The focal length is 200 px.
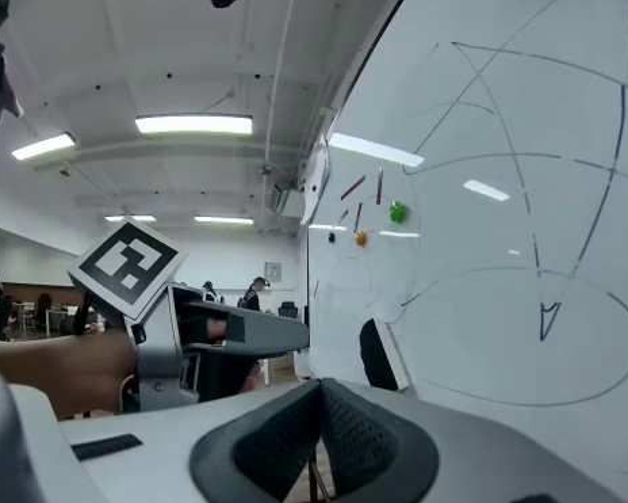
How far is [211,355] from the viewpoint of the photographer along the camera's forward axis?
139 mm

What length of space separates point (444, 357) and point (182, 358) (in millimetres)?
239

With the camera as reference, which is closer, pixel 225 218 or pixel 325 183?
pixel 325 183

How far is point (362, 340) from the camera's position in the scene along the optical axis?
300 millimetres

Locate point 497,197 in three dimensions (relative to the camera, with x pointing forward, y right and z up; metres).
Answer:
(0.141, 0.158, 0.052)

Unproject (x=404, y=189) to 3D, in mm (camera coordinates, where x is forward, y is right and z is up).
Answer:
(276, 127, 91)

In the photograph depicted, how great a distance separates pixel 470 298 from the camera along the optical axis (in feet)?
0.53

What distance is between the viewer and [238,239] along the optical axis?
5.07m

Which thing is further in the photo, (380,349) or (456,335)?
(380,349)

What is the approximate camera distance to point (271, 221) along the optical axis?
4.90m

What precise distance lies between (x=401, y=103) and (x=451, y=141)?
0.14 metres

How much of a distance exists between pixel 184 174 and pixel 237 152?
3.815ft

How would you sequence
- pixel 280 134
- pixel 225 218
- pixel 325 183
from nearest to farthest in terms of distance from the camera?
1. pixel 325 183
2. pixel 280 134
3. pixel 225 218

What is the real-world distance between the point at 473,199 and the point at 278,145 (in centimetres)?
324.4

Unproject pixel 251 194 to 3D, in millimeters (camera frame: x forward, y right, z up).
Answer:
(4019, -1257, 1155)

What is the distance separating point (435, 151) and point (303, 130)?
9.728 feet

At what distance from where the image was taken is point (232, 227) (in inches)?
197.38

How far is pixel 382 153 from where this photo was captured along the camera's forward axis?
13.26 inches

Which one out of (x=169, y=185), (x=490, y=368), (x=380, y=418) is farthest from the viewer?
(x=169, y=185)

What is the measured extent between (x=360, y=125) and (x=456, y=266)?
0.39 m

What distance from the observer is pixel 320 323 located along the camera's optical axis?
0.63 meters

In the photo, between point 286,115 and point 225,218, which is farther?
point 225,218

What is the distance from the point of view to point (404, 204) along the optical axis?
276mm
